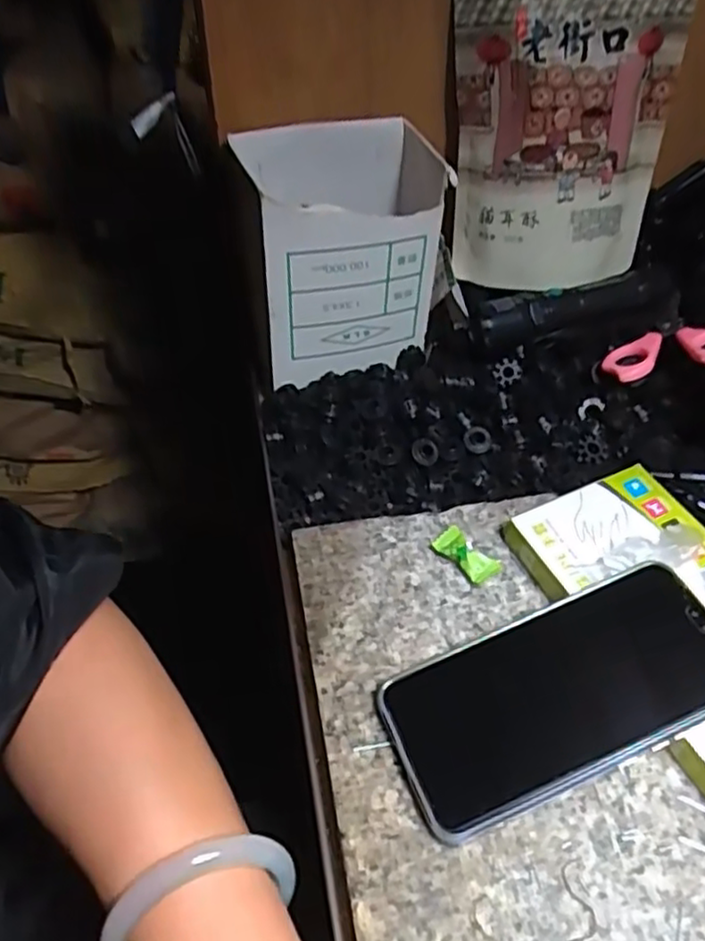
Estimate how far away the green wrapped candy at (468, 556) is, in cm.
38.7
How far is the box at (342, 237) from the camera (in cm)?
47.0
